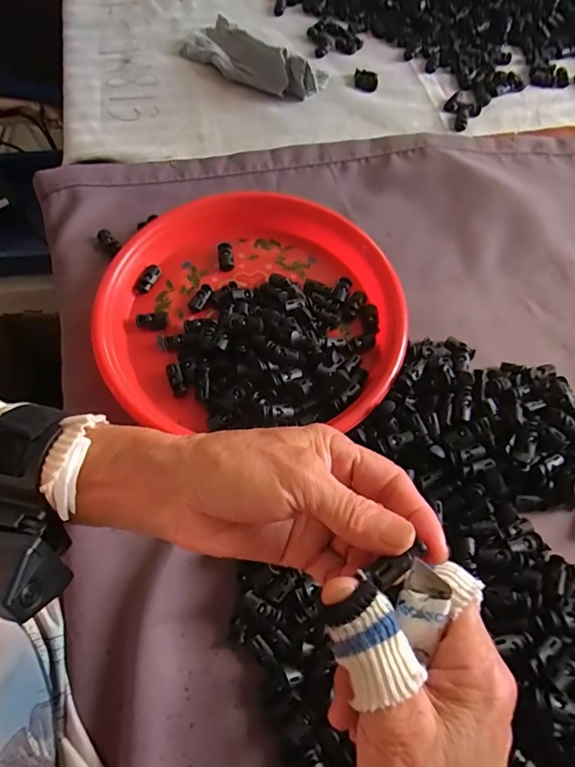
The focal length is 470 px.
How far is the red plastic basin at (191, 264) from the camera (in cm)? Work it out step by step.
Edge pixels: (91, 313), (408, 311)
Real size: about 27.4 cm
Size in pixels = sqrt((408 - 91)^2 + (313 - 311)^2) = 317 px
Depth = focal length * real size / size in pixels = 470 * 27.4 / 317 = 40.6 cm
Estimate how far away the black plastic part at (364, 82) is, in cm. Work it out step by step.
Edge pixels: (353, 81), (378, 81)
Real size: about 2.9 cm
Size in pixels = 378 - 353 = 25 px
Depth = focal length * real size / size in pixels = 470 * 2.9 / 25 = 54.5 cm
